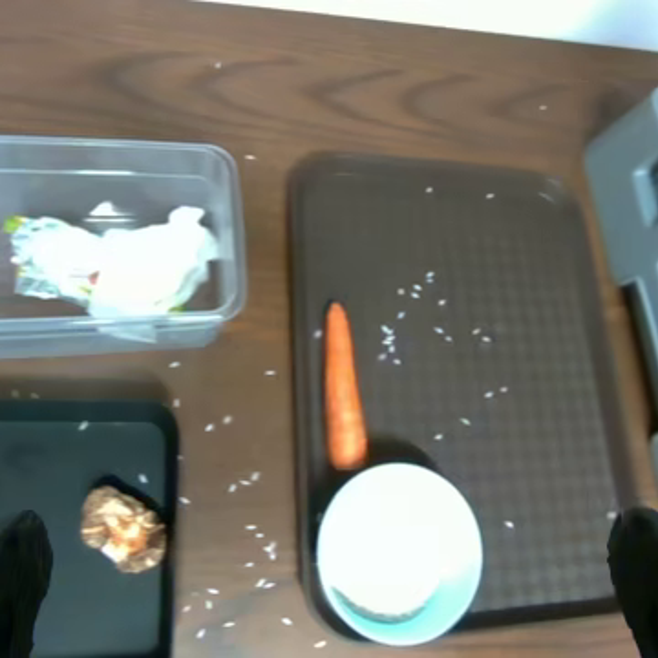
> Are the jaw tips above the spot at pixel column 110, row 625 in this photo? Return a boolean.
True.
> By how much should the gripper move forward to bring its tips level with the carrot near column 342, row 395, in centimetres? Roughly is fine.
~32 centimetres.
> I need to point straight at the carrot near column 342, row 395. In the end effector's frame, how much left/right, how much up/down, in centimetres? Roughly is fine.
1 centimetre right, then 18 centimetres down.
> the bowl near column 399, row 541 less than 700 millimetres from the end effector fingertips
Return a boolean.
True
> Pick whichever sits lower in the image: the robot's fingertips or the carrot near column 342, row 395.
The robot's fingertips are lower in the image.
